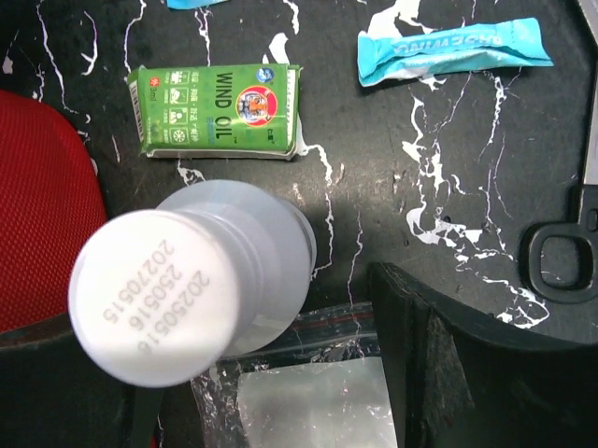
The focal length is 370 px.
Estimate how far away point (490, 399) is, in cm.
6.0
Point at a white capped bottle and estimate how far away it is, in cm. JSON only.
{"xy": [177, 289], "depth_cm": 5.7}
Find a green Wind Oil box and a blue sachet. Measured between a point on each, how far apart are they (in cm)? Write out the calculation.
Green Wind Oil box: pixel (217, 110), depth ≈ 13.5 cm
Blue sachet: pixel (448, 49), depth ≈ 14.1 cm
Difference across the image ≈ 9.2 cm
Depth difference = 14.1 − 13.5 = 0.6 cm
Distance = √(difference across the image² + depth difference²) = √(9.2² + 0.6²) = 9.2 cm
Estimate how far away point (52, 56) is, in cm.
16.1
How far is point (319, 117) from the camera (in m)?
0.15
